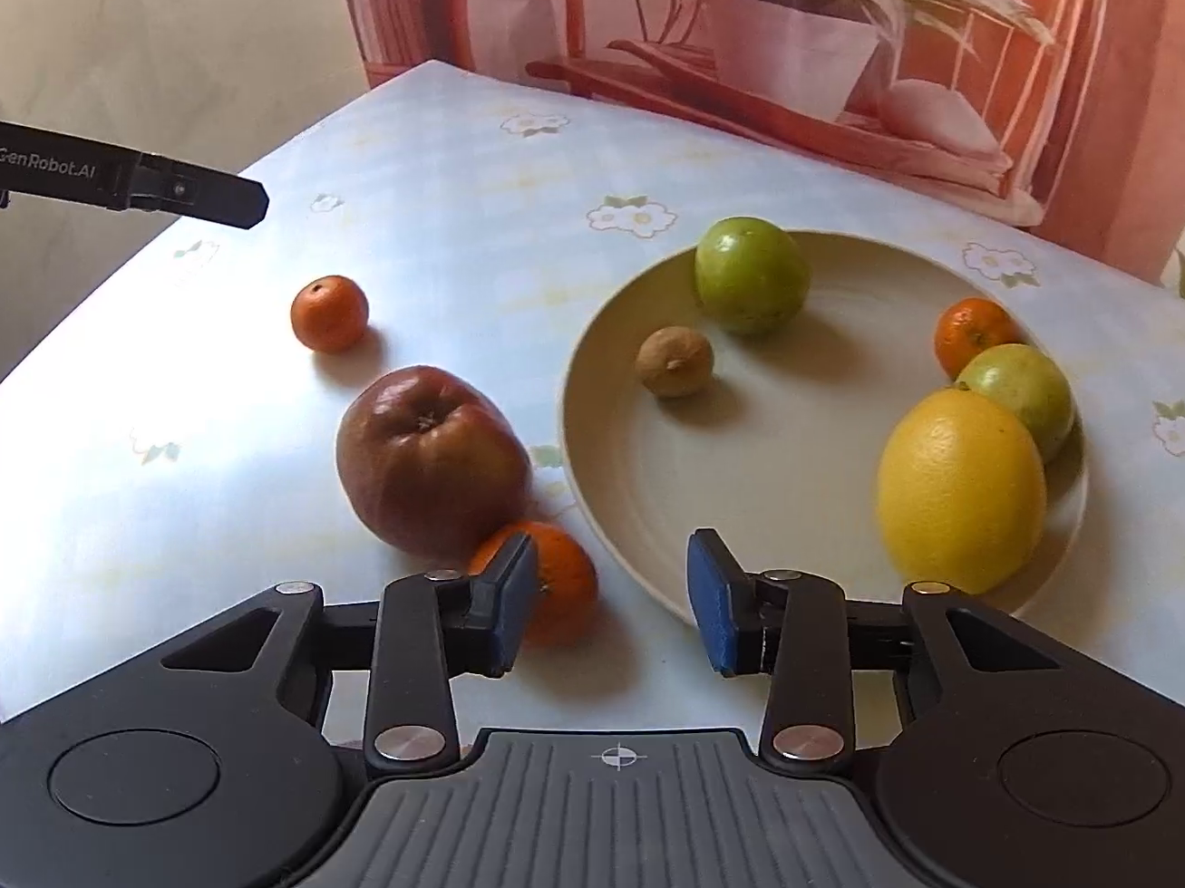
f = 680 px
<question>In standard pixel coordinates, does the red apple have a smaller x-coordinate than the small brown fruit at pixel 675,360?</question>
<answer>Yes.</answer>
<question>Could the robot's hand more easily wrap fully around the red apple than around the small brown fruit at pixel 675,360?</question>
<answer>No.</answer>
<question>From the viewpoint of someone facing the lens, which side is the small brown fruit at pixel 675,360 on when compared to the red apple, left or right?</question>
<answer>Left.</answer>
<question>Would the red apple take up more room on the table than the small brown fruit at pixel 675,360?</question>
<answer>Yes.</answer>
